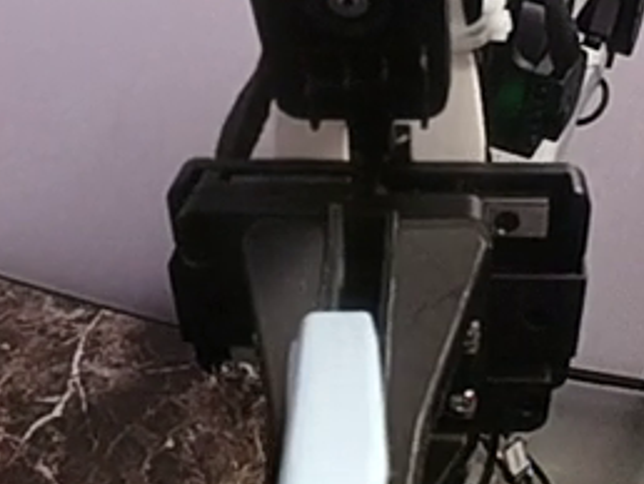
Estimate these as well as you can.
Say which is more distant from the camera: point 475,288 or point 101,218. point 101,218
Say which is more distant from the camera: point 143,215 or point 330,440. point 143,215
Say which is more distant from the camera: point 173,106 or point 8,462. point 173,106
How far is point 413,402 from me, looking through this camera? 6.2 inches
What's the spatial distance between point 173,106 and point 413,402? 24.6 inches
